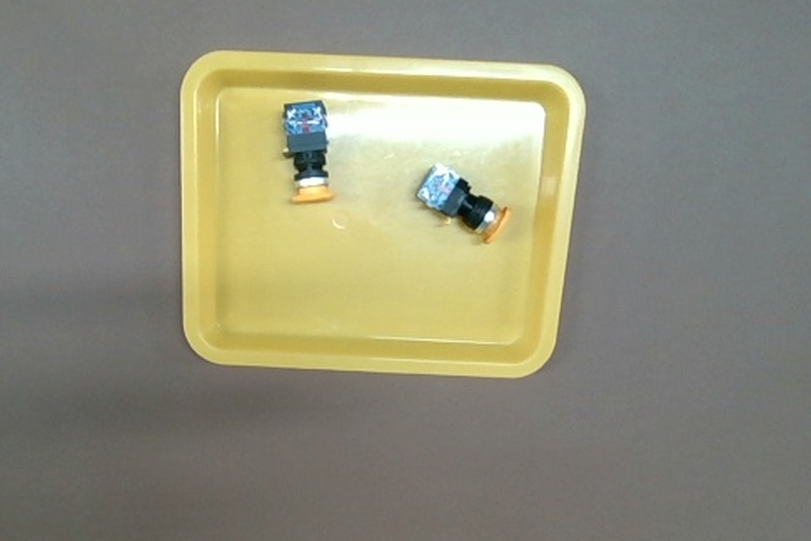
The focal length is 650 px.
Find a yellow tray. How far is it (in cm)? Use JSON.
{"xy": [361, 281], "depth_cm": 58.9}
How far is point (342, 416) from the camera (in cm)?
62.0
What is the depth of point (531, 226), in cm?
57.3
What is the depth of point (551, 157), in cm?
54.8
